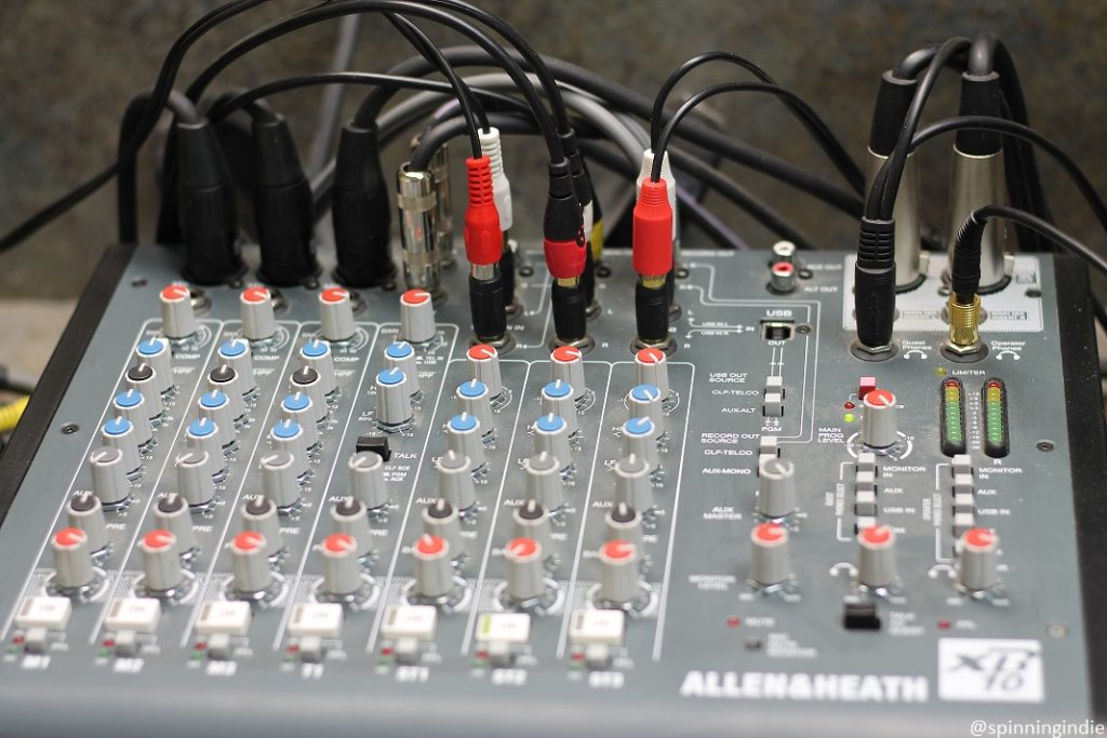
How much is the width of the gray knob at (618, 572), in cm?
1.1 cm wide.
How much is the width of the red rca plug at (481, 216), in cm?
1.1 cm wide.
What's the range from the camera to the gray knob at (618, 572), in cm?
That's 72.1 cm.
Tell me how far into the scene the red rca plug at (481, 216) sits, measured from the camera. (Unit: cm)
About 82.1 cm from the camera.
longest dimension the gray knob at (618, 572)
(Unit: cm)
About 1.9 cm.
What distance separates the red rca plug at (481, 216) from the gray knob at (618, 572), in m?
My estimate is 0.155 m.
